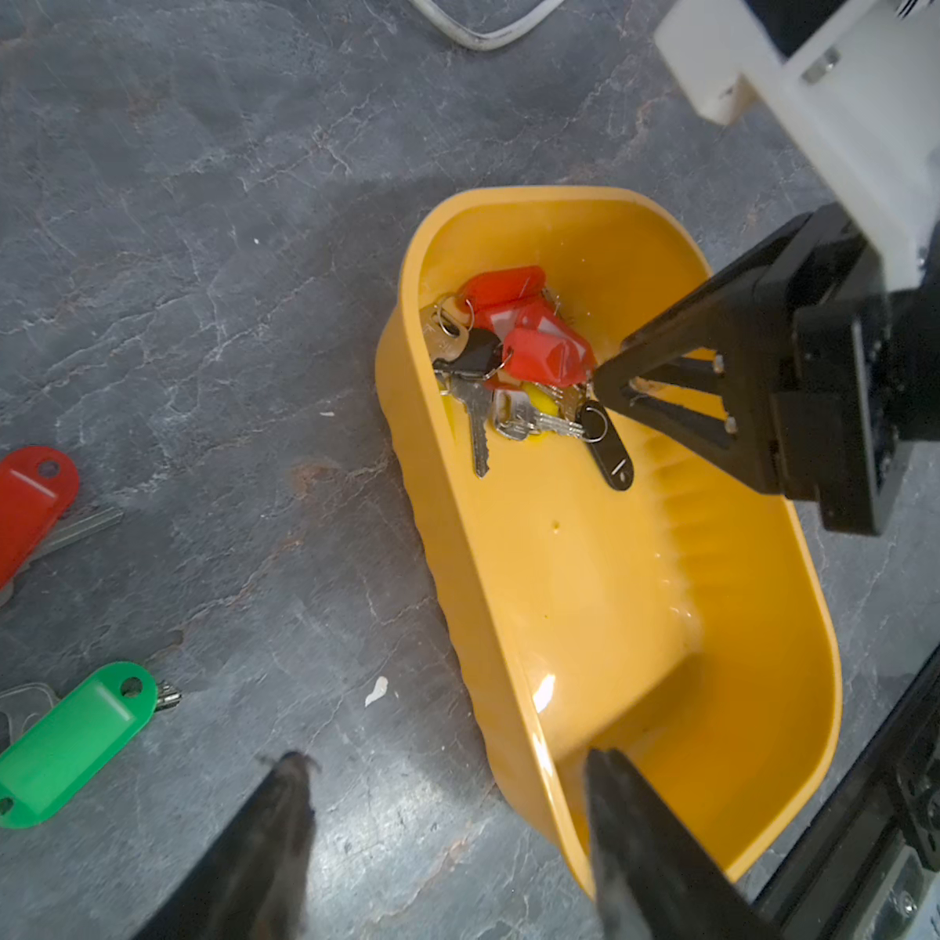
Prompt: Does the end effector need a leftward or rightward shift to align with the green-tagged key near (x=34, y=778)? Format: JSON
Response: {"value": "left"}

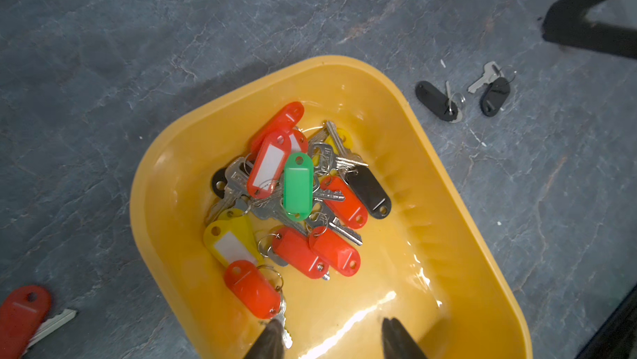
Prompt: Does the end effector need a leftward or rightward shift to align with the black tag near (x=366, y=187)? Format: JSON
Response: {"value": "right"}

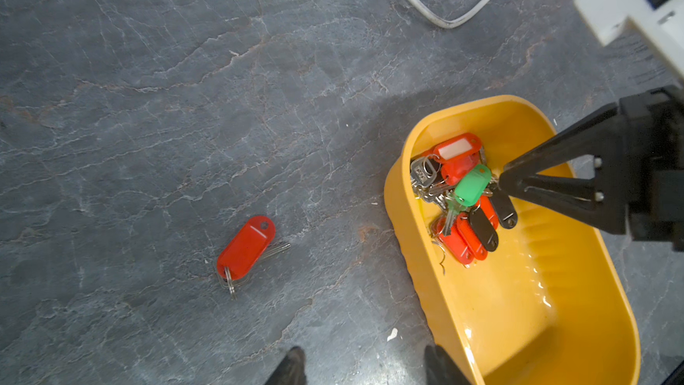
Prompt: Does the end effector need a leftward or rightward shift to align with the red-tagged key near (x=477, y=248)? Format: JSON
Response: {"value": "right"}

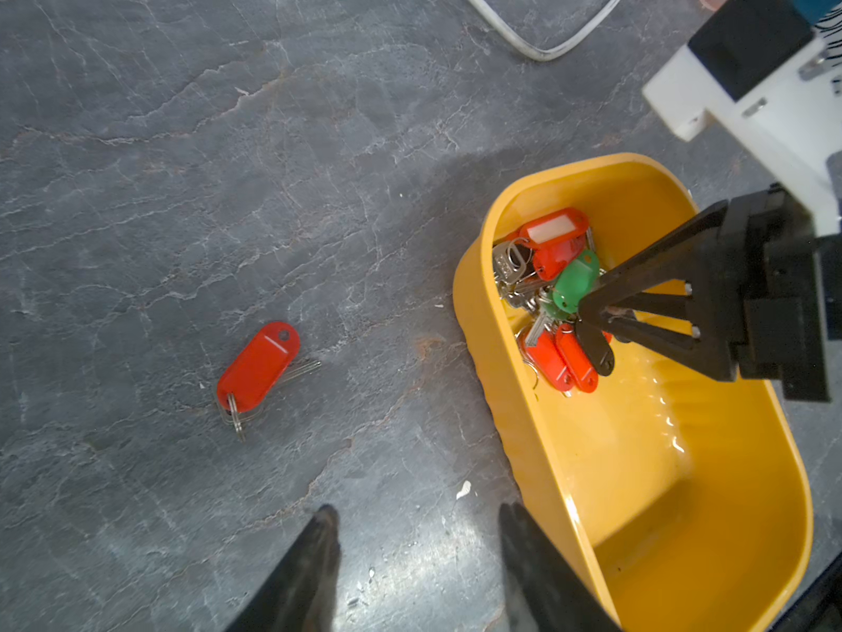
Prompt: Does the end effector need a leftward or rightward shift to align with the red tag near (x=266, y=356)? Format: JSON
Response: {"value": "left"}

